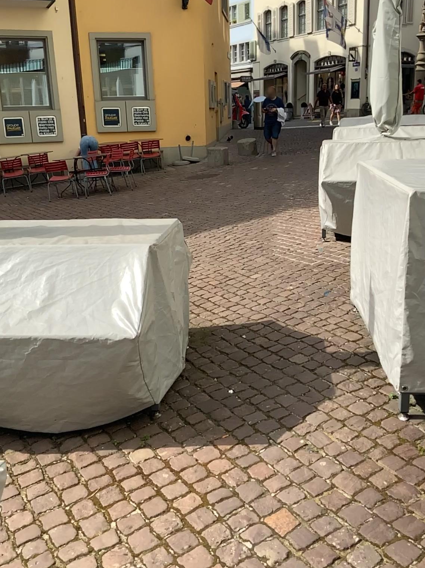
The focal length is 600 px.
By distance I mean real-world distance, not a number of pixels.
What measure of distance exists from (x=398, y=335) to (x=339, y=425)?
1.56ft

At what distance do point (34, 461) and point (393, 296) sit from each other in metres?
1.75

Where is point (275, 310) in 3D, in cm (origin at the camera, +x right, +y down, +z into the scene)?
(43, 18, 404)

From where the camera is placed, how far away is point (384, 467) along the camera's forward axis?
90.9 inches

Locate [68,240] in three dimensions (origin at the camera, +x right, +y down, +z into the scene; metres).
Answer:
(-0.69, -0.21, 2.89)

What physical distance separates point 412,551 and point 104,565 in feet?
3.31

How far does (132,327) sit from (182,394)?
2.23 ft

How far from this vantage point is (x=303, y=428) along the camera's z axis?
8.72ft

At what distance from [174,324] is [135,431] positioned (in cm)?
59

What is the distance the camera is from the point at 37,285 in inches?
109

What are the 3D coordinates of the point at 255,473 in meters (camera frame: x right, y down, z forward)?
(0.17, 0.75, 2.39)

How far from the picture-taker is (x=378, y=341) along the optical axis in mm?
2959

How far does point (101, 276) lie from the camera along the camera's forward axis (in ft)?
9.03

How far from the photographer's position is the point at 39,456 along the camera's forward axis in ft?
8.90

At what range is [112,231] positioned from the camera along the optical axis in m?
2.96

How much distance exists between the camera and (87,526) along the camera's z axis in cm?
222

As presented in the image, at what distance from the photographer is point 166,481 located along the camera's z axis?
2.41 meters

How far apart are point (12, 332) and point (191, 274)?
243cm

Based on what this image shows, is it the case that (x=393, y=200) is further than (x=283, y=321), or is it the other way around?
(x=283, y=321)
